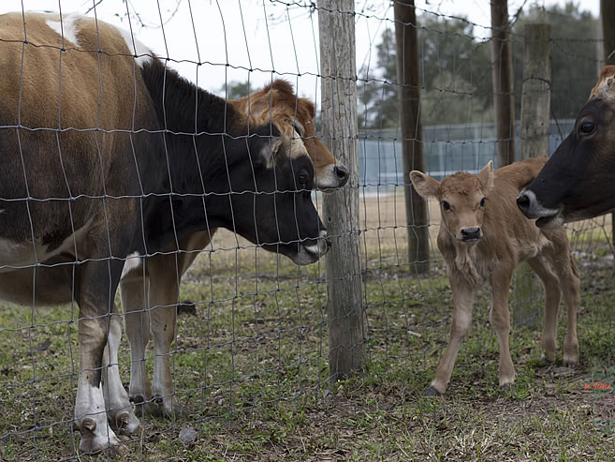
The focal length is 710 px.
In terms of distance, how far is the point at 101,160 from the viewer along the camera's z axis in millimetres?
3602

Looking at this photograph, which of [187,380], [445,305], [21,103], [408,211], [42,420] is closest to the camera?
[21,103]

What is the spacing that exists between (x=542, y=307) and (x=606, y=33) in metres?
3.58

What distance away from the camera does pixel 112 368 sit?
4.43m

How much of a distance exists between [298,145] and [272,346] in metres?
2.25

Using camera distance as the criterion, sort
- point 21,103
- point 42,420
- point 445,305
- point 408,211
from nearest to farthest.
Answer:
1. point 21,103
2. point 42,420
3. point 445,305
4. point 408,211

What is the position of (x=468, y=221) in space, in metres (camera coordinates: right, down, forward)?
(1.07, -0.06, 4.71)

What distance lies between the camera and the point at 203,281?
1028 cm

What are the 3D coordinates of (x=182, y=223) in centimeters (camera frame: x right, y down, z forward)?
(-80, -5, 455)

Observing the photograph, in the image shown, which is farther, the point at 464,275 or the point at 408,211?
the point at 408,211

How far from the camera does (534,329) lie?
258 inches

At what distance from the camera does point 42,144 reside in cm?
352

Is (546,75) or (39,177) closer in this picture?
(39,177)

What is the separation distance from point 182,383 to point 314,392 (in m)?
1.06

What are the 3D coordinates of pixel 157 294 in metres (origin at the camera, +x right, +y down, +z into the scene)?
(-1.01, 0.43, 4.80)

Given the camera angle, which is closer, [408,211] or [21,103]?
[21,103]

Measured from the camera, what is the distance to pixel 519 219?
208 inches

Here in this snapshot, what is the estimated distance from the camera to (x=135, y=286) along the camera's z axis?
504 cm

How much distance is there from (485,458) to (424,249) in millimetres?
6136

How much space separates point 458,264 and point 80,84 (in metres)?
2.72

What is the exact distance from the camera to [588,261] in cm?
1007

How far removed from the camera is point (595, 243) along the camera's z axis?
11194 millimetres

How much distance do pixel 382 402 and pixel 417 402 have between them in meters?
0.23
